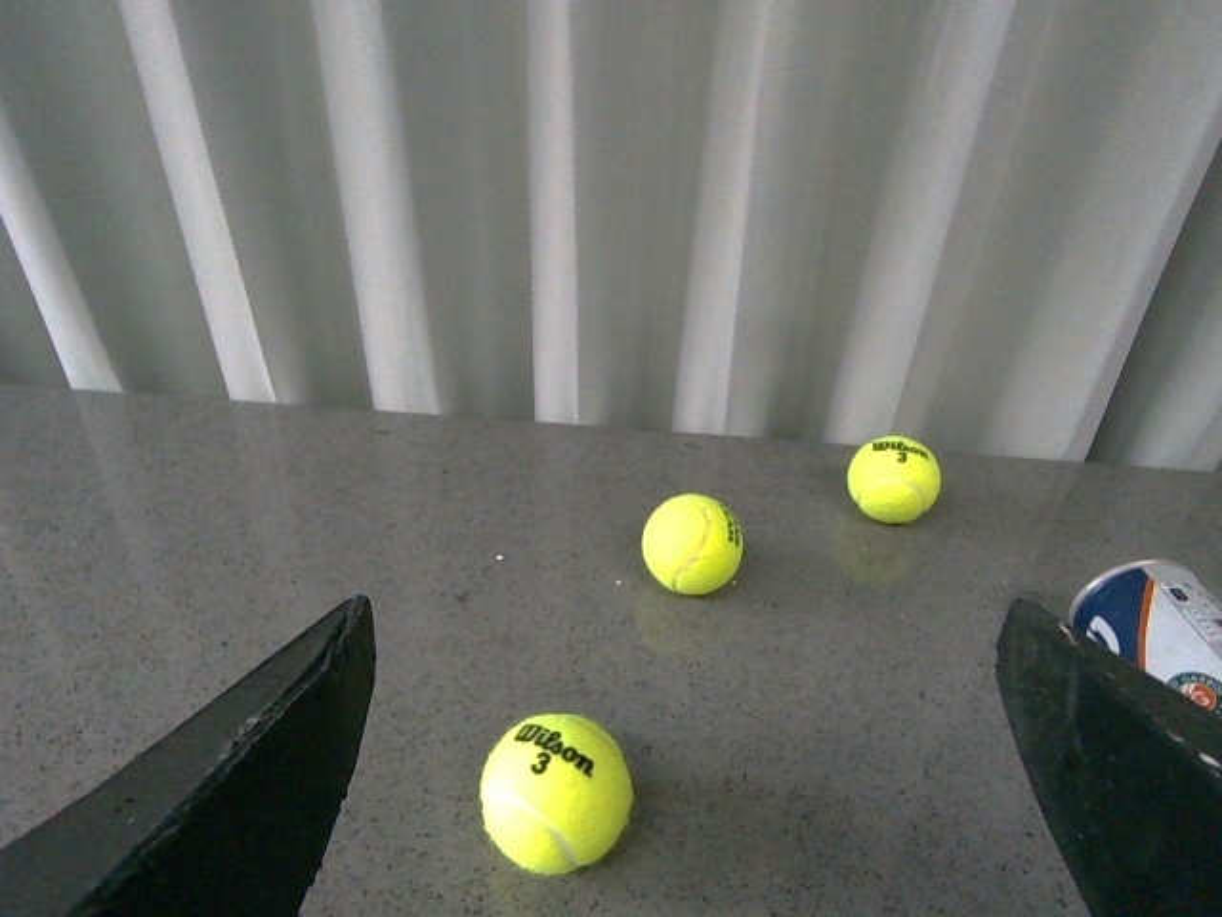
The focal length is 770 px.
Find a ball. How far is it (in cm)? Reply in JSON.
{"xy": [554, 784], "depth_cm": 32.1}
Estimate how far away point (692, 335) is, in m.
0.67
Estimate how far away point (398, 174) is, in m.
0.60
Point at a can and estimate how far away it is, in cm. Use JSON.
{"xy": [1148, 610], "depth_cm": 36.1}
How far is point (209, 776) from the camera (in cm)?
6.7
